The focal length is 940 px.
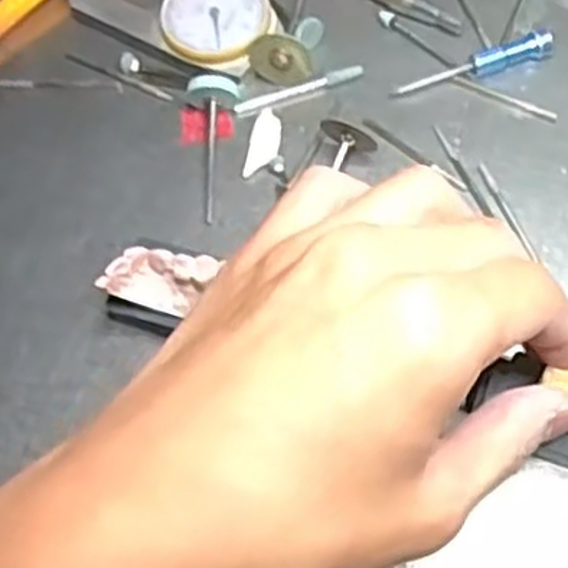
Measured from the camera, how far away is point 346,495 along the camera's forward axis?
0.184m

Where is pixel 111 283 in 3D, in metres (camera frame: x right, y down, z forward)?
(-0.048, 0.000, 0.278)

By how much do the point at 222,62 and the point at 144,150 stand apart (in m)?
0.040

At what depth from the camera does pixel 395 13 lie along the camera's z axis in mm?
340

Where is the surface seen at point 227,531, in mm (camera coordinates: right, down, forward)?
(-10, 47, 178)

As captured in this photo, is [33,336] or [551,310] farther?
[33,336]

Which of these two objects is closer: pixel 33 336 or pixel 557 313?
pixel 557 313

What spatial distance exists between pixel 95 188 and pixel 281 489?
0.561ft

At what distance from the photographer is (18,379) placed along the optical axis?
0.984 ft

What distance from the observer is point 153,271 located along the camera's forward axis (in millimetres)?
283

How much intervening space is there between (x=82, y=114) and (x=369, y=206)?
0.482 ft

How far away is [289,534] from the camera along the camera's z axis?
0.594ft

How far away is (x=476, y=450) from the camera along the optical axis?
212mm

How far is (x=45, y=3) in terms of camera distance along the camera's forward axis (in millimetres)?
357

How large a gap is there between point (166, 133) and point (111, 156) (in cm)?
2.0

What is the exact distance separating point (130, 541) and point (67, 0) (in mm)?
237

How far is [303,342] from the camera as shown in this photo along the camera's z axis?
0.616ft

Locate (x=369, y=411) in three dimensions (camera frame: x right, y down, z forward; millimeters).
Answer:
(17, 25, 181)

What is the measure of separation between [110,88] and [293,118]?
0.212 ft

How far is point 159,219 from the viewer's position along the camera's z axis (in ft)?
1.036
